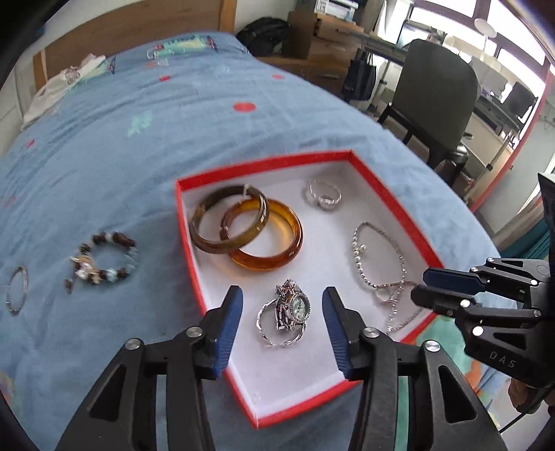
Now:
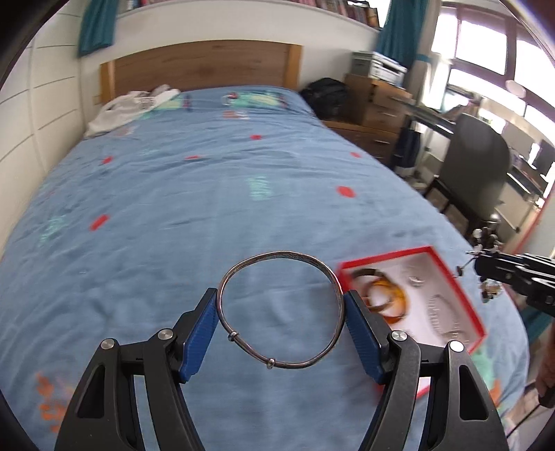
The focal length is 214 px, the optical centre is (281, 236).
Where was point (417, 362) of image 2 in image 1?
on the gripper
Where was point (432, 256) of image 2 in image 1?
[356, 166]
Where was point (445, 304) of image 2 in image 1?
[379, 236]
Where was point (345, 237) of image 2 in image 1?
[218, 153]
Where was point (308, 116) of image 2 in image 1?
[238, 53]
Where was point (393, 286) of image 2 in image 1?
[274, 207]
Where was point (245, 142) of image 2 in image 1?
[149, 85]
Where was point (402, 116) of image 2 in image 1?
[354, 50]
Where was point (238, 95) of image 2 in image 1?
[164, 46]
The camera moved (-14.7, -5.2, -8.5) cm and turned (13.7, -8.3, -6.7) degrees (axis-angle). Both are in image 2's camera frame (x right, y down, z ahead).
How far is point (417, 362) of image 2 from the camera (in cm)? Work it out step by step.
Match in image 1: it moves with the camera, so can't triangulate
Estimated depth ~ 5.6 cm
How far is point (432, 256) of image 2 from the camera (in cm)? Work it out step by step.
Match in image 1: (356, 166)
Lens distortion: too large to triangulate
Estimated depth ~ 32.3 cm
